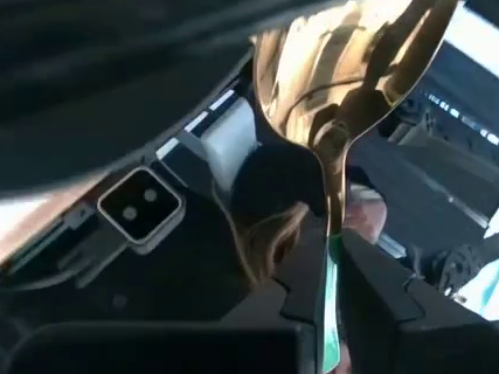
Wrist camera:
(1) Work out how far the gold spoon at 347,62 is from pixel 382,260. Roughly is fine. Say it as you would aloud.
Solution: six centimetres
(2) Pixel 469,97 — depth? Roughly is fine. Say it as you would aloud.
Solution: two hundred thirty centimetres
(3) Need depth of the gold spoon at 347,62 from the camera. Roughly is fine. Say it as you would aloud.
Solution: eleven centimetres
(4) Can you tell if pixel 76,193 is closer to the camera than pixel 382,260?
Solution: no
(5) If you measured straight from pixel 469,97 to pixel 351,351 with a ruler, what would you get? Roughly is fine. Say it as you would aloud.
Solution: two hundred seventy centimetres
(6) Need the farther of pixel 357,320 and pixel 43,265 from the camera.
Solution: pixel 43,265
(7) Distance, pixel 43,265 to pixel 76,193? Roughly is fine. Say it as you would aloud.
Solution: five centimetres
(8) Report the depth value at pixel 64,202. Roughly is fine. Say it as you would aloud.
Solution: twenty-six centimetres
